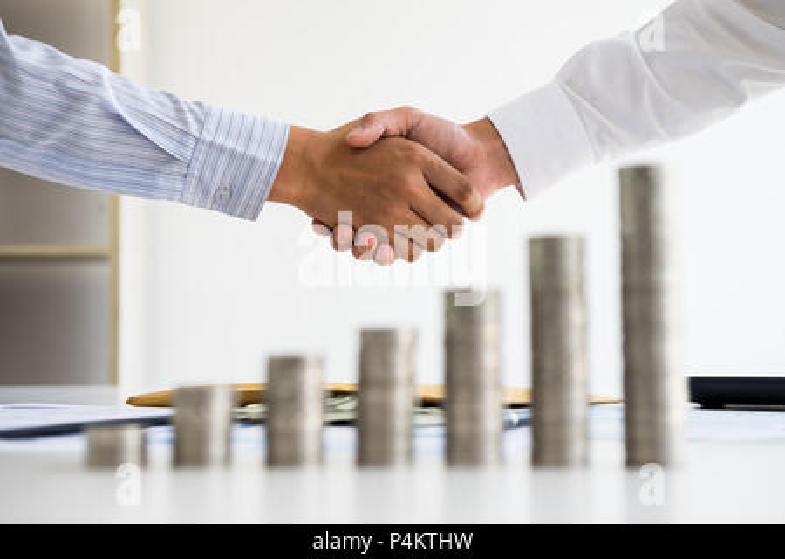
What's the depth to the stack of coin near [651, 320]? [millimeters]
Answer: 622
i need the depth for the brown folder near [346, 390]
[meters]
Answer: 0.862
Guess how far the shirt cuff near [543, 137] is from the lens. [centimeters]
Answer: 111.8
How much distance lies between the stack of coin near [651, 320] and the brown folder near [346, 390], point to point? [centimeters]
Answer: 28.1
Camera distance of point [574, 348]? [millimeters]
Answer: 631
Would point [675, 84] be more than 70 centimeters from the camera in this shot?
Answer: yes
